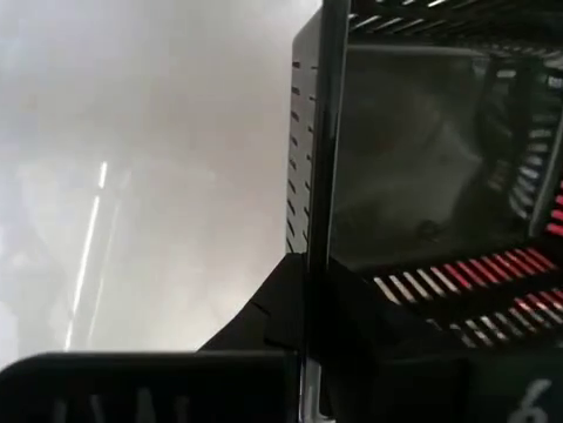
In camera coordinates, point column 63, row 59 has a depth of 27 centimeters.
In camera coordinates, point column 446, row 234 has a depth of 23 centimeters.
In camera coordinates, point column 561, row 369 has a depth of 4 centimeters.
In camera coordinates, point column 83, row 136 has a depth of 28 centimeters.
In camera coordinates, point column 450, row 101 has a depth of 21 centimeters.
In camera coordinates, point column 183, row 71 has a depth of 31 centimeters.
